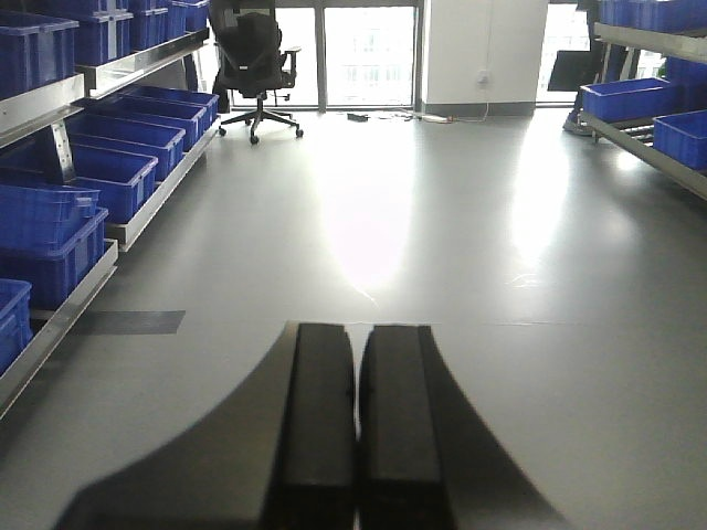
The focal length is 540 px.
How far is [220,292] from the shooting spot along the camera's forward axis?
78.74 inches

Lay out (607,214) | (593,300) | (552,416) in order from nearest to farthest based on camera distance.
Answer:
(552,416), (593,300), (607,214)

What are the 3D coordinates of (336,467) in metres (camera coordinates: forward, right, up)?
(0.082, -0.001, -0.034)

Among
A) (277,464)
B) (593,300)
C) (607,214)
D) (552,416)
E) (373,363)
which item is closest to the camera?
(277,464)

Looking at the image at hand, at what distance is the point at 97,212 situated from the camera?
1.719 m

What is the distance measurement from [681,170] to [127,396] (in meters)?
2.427

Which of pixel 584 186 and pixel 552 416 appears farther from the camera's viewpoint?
pixel 584 186

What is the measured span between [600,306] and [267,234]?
1.368 m

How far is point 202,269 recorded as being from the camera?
2.163 meters

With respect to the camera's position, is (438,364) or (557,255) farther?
(557,255)

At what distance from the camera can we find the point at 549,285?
198.9cm

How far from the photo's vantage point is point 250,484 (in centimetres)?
6.9

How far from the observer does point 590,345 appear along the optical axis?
166.5 centimetres

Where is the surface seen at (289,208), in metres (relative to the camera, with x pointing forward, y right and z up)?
(2.757, -0.256, 0.159)

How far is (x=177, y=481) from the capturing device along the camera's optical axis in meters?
0.068

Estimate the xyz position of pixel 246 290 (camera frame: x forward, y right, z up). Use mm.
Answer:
(2004, -344, -189)

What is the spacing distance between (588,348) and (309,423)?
5.750 feet

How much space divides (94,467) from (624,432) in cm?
126.9

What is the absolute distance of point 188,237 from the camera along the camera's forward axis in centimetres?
245.3

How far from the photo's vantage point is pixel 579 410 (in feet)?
4.647

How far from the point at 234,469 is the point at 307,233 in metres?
2.392

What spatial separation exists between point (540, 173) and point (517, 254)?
3.635ft

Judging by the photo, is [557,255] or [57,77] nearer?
[57,77]
